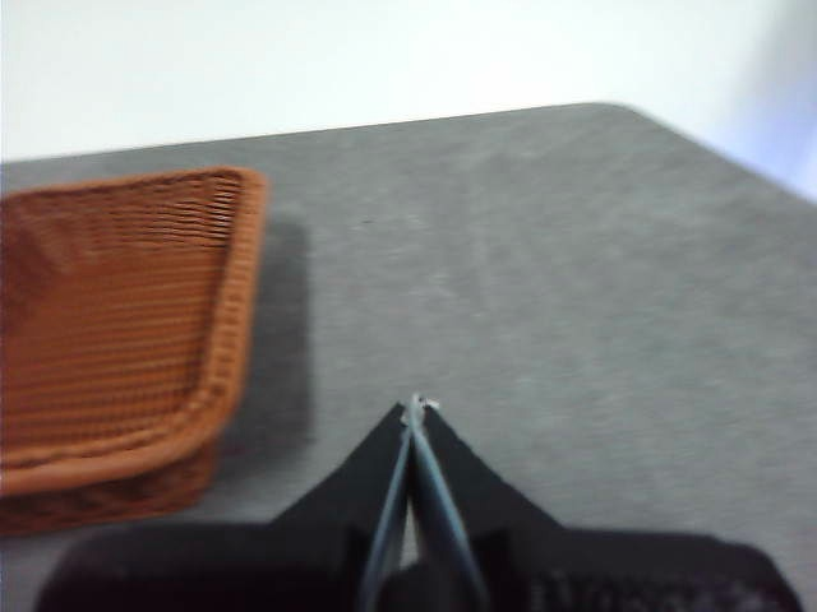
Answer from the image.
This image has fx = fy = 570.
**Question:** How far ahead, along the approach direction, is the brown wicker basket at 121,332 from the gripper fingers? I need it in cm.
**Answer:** 20.6

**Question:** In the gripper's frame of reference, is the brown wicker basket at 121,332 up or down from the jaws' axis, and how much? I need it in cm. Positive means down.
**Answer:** 7.0

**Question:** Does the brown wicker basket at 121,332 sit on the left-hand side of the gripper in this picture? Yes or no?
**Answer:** Yes.

